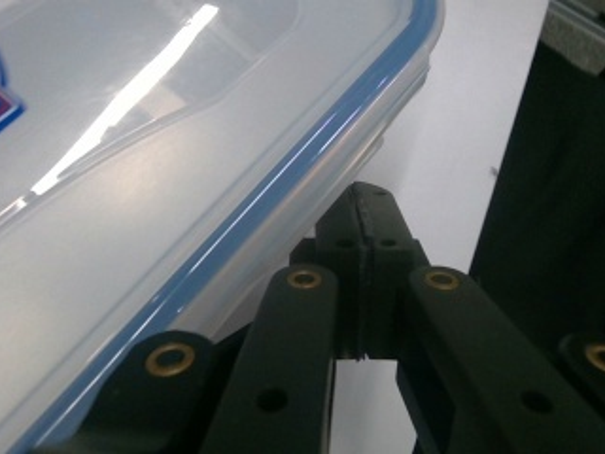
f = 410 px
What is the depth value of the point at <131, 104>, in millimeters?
141 millimeters

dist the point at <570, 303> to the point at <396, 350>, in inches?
7 inches

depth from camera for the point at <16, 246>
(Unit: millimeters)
121 millimeters

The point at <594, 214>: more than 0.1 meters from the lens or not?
yes

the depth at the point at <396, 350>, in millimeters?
86 millimeters

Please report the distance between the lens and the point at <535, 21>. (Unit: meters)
0.19 meters

